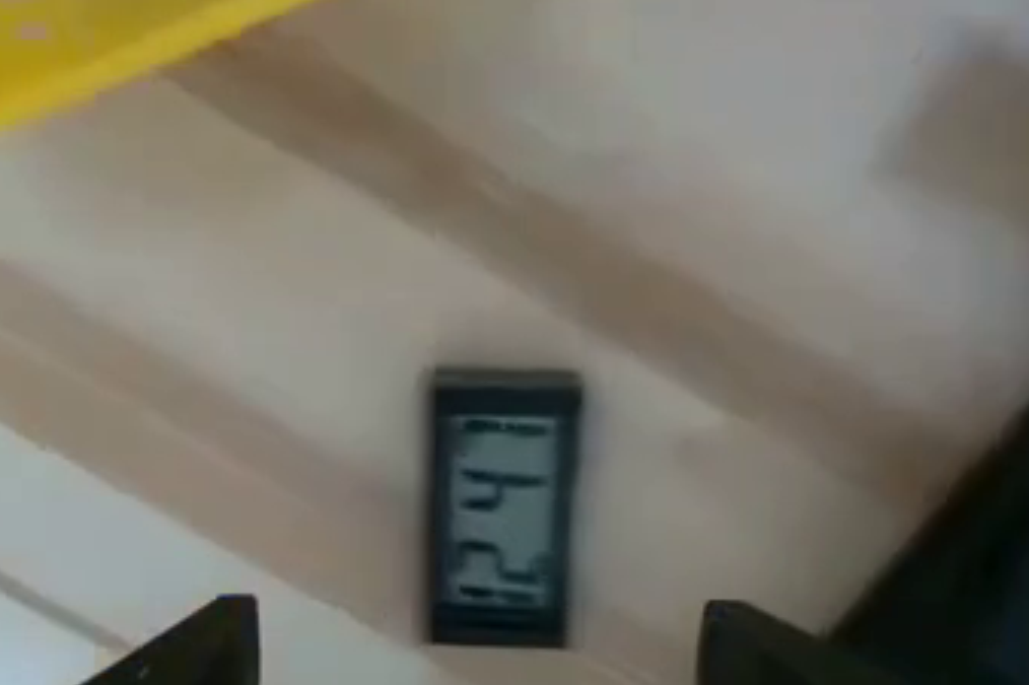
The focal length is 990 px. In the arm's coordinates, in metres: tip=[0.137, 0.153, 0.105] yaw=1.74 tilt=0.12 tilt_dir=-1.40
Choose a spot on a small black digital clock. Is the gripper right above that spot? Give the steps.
Small black digital clock: at (503, 418)
Spot straight below the gripper: (499, 369)
Offset right in the image ≈ 0.001 m
Offset up in the image ≈ -0.009 m
Image right, in the arm's axes = (cos(yaw), sin(yaw)) = (cos(1.74), sin(1.74)) = (-0.168, 0.986)
Image up, in the arm's axes = (-sin(yaw), cos(yaw)) = (-0.986, -0.168)
Move = offset right · image right + offset up · image up = 0.001 · (-0.168, 0.986) + (-0.009) · (-0.986, -0.168) = (0.009, 0.002) m
New position = tip + move = (0.137, 0.153) + (0.009, 0.002) = (0.146, 0.155) m
Distance to move = √(0.009² + 0.002²) = 0.009 m
Lined up (within 0.02 m)? 0.009 < 0.02, so yes
